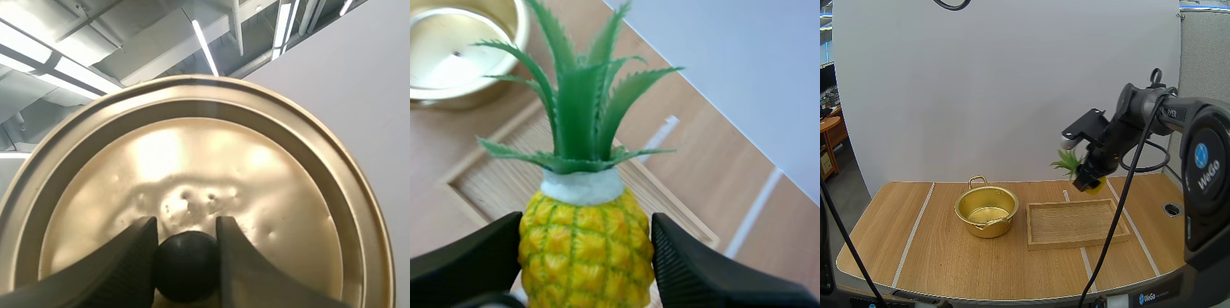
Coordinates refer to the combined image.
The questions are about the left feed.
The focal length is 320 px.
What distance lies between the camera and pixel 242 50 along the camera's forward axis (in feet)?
13.299

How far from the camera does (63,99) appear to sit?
3.378m

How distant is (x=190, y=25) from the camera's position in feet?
10.067

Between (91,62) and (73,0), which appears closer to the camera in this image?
(73,0)

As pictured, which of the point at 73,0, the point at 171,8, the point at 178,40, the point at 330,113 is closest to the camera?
the point at 330,113

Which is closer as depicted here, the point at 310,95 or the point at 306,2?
the point at 310,95

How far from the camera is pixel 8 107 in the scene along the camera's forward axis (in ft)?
9.327

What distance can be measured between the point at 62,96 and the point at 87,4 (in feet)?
4.306

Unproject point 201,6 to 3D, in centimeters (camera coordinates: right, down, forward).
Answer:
(-2.8, -135.0, 285.1)

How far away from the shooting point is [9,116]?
9.718 ft

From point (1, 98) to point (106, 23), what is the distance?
3.569 ft

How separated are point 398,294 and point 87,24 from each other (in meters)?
2.664

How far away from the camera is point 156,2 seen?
251.6 centimetres

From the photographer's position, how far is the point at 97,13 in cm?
238.0

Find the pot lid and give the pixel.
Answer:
(199, 157)

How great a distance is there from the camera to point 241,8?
10.588ft

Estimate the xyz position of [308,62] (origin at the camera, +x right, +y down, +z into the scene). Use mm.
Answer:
(184, -163, 548)

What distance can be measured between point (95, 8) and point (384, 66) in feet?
7.692
